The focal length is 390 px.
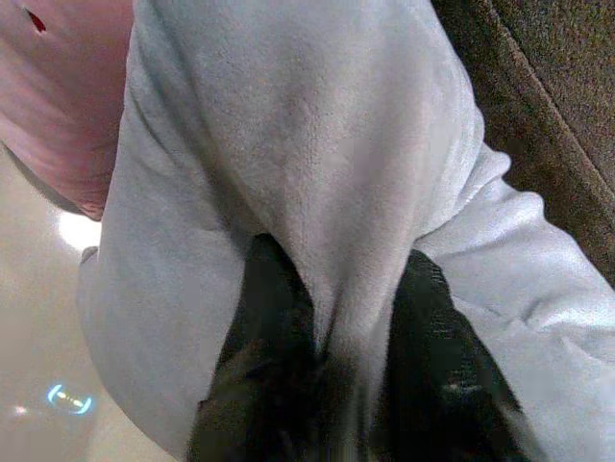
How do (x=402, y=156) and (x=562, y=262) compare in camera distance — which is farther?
(x=562, y=262)

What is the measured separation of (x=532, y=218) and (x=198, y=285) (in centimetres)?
10.2

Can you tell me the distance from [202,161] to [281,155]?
37 millimetres

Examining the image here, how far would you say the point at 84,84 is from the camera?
211 mm

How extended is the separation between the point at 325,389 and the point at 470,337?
0.083 ft

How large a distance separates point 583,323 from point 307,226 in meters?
0.08

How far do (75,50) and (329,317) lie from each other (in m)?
0.20

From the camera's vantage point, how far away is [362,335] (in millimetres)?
65

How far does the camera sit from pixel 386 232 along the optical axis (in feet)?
0.21

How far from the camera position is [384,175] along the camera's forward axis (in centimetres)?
6.5

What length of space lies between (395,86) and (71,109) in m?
0.23

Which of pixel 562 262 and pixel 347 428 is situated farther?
pixel 562 262

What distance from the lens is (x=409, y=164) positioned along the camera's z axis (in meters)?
0.07

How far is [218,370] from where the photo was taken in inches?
2.52

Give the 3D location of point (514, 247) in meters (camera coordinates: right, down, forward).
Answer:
(0.060, 0.006, 0.111)

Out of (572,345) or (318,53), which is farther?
(572,345)

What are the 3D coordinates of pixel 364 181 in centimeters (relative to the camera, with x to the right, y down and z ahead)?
(1.0, -0.8, 6.5)

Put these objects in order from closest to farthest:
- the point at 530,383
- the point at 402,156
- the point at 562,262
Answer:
the point at 402,156 → the point at 530,383 → the point at 562,262

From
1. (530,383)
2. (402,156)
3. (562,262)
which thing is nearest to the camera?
(402,156)

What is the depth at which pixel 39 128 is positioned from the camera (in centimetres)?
25.5

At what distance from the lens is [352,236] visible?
65 millimetres

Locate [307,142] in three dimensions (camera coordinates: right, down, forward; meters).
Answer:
(0.000, -0.014, 0.065)

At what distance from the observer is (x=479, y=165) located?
0.385 feet
